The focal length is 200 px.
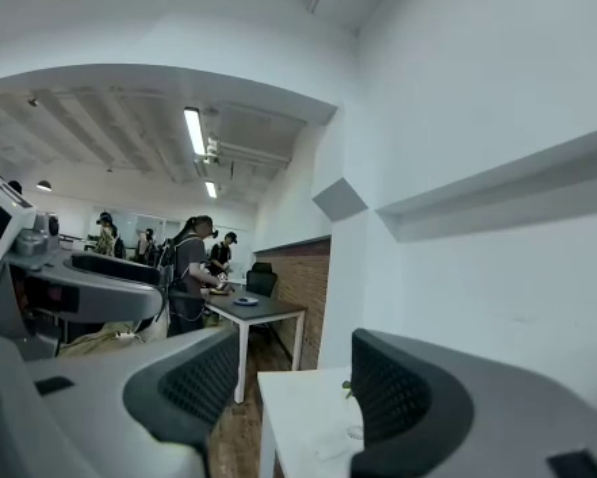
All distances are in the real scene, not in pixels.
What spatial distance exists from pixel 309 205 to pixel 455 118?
1553 mm

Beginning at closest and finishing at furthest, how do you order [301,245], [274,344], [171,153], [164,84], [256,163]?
[164,84], [301,245], [274,344], [256,163], [171,153]

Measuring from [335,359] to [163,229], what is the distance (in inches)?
197.42

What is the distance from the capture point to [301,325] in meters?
2.02

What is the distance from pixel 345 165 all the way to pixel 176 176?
493.2cm

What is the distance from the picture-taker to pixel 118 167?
157.16 inches

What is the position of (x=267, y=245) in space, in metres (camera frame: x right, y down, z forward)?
(-0.586, 0.129, 3.829)

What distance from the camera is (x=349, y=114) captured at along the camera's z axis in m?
1.02

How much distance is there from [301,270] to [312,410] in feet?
6.26

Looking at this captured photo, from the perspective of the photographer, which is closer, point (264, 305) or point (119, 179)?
point (264, 305)

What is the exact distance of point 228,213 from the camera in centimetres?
505.1

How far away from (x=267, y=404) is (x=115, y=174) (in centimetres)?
629.3

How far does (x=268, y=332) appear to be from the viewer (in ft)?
10.26

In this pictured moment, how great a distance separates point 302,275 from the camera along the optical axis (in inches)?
92.31

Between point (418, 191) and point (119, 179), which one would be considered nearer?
point (418, 191)

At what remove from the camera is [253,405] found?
1.37 metres

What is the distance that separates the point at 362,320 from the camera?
35.46 inches

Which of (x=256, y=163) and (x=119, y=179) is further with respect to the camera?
(x=119, y=179)

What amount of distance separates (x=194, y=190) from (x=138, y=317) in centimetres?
546.0

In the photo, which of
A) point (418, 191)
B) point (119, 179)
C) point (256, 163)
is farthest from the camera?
point (119, 179)

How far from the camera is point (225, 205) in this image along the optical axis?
504.1 cm

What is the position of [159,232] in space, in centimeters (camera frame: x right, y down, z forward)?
(-341.4, -14.0, 446.1)

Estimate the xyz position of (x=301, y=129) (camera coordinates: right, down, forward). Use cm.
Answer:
(3.9, -158.3, 273.1)
